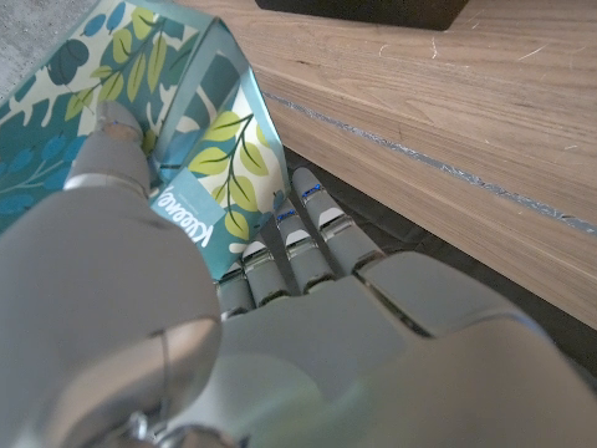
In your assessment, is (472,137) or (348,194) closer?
(472,137)

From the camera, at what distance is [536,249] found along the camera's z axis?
389 millimetres

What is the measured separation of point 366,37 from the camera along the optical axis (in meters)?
0.294

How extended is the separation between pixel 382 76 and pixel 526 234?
25.7 cm

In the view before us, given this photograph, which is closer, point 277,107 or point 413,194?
point 413,194

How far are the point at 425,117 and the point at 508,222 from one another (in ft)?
0.566

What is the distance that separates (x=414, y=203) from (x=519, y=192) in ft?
0.656

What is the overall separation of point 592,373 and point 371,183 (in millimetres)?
441

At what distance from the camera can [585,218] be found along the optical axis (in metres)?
0.295

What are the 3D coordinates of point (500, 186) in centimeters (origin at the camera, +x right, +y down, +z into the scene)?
(22.4, -3.9, 33.8)

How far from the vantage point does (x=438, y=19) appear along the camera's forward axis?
0.760ft

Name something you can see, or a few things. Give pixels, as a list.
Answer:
- printed box [44,130]

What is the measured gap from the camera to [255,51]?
0.481 metres

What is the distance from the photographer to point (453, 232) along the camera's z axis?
1.694 ft

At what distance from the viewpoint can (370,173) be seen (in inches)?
21.83

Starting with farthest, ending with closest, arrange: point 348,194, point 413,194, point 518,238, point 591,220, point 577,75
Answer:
point 348,194 > point 413,194 > point 518,238 > point 591,220 > point 577,75

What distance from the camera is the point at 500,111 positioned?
0.856 feet

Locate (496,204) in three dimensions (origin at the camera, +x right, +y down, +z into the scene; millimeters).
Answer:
(240, -21, 369)
